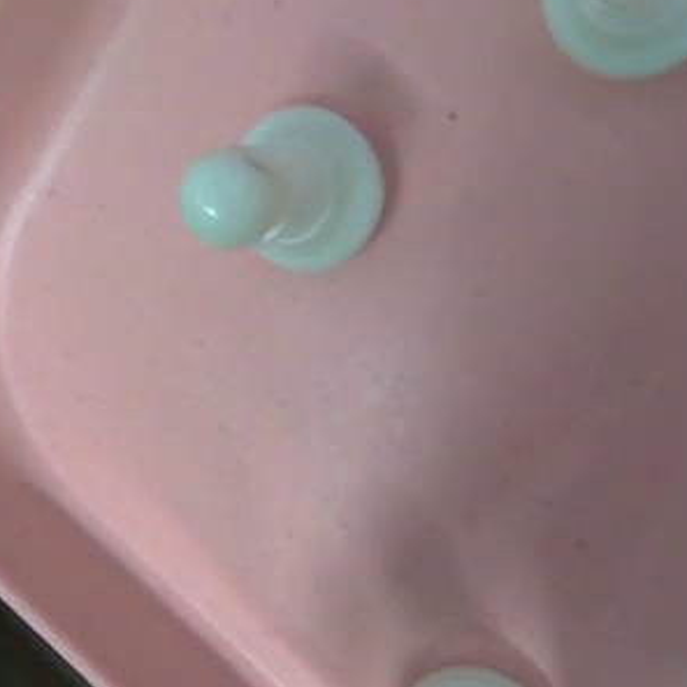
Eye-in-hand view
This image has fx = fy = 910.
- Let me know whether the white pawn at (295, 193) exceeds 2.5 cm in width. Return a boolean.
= false
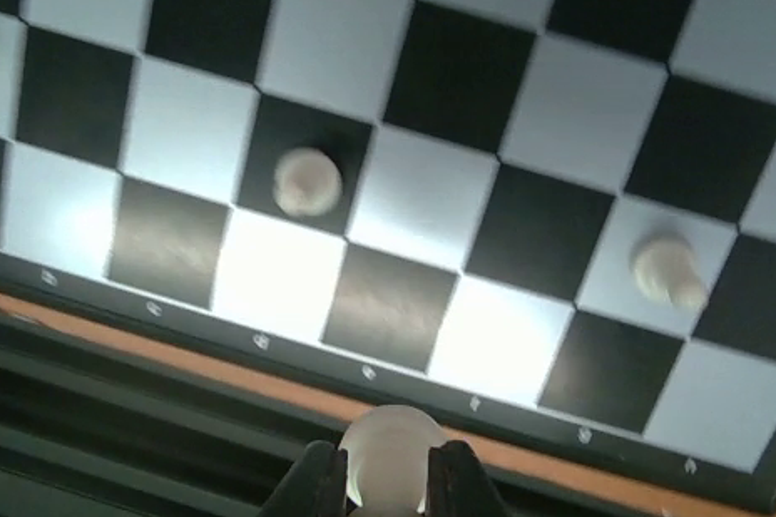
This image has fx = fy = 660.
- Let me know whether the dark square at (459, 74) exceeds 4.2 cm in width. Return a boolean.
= false
